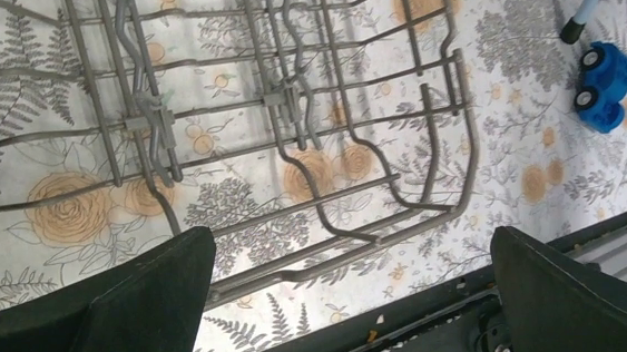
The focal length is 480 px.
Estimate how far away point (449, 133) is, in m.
0.42
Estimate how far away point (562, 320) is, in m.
0.10
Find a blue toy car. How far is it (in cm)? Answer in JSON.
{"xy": [607, 65], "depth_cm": 52.1}
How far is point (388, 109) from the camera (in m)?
0.38
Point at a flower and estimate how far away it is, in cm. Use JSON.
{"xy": [69, 221], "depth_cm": 25.4}
